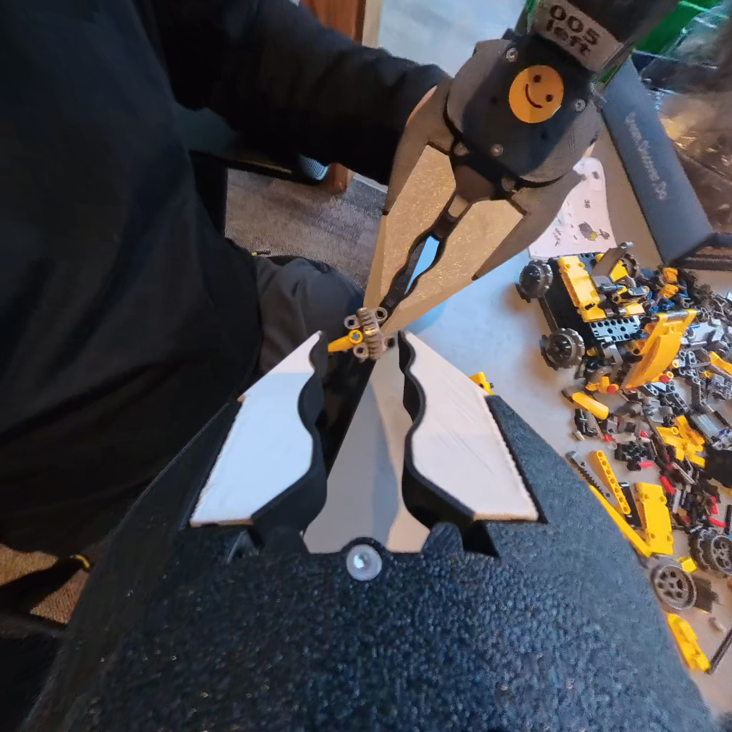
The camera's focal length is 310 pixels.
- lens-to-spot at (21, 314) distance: 16.3 cm
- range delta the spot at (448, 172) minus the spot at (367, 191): -109.8 cm
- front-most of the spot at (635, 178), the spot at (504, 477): the spot at (504, 477)
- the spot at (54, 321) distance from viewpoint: 17.5 cm
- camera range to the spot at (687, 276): 38.5 cm
